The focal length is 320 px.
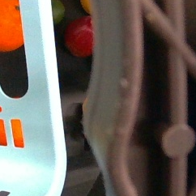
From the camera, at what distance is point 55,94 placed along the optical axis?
0.23m

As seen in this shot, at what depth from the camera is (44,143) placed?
0.24 metres

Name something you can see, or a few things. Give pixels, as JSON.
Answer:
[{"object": "basket", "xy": [15, 62]}]

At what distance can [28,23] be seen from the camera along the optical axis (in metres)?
0.21

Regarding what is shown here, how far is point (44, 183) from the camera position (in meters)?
0.24

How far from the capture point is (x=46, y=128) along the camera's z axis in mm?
236

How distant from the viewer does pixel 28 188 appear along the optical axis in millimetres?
232

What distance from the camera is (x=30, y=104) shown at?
0.24m
